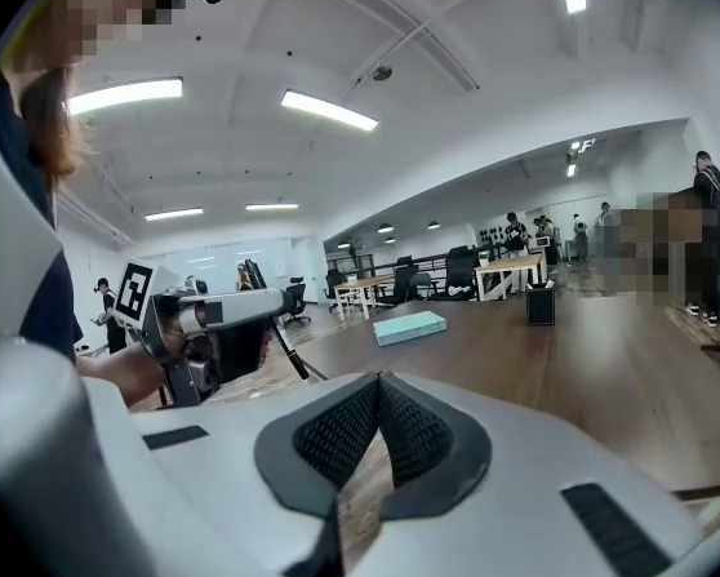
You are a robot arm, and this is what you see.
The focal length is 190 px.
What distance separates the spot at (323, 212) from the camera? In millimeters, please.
5625 mm
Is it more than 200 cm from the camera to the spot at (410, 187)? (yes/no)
yes
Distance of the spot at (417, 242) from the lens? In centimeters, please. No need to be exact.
530 cm
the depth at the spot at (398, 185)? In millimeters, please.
3329 mm
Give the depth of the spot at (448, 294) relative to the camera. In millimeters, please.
2412 mm
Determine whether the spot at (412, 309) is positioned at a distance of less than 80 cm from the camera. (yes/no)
no
